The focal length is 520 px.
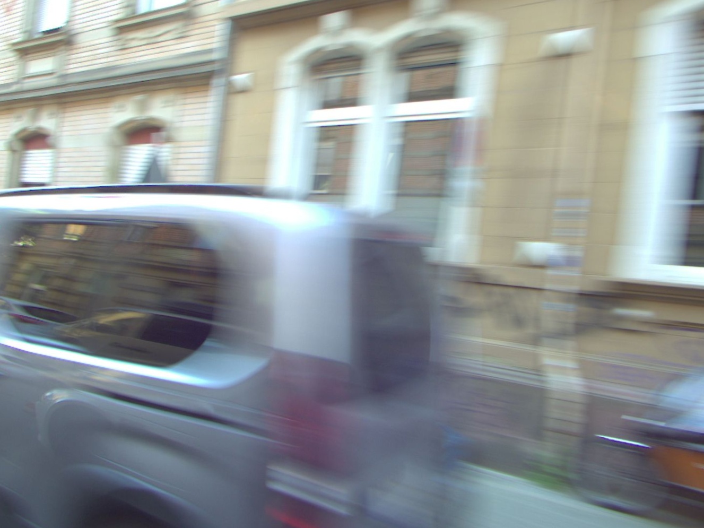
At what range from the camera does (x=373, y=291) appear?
1.86 m

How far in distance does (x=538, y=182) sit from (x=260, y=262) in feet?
12.5

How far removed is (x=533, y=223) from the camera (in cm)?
479

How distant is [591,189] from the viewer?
15.6ft

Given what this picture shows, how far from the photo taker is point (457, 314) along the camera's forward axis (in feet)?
8.96

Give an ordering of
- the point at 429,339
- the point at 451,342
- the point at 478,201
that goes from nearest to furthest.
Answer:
the point at 429,339 < the point at 451,342 < the point at 478,201

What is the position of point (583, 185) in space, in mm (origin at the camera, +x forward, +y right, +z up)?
(4800, 2055, 659)

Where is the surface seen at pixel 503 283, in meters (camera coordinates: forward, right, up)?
(4.84, 1.38, -0.18)

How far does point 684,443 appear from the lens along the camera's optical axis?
3604 millimetres

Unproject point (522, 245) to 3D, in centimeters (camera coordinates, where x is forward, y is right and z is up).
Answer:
(482, 154, 15)

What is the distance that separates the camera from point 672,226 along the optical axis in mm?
4630

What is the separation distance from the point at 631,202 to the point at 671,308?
92cm

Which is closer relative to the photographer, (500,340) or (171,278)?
(171,278)

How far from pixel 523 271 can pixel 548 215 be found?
1.71 ft

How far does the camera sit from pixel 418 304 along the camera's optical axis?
7.06 feet

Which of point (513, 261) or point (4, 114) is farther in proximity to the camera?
point (4, 114)

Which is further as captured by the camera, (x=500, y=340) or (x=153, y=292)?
(x=500, y=340)

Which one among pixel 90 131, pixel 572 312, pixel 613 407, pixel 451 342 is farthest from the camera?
pixel 90 131

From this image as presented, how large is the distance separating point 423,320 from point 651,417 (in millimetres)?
3100

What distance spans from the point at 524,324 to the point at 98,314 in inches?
149

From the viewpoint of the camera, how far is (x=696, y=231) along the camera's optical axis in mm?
9047

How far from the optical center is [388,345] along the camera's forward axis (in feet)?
6.13

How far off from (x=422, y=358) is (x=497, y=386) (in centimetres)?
280
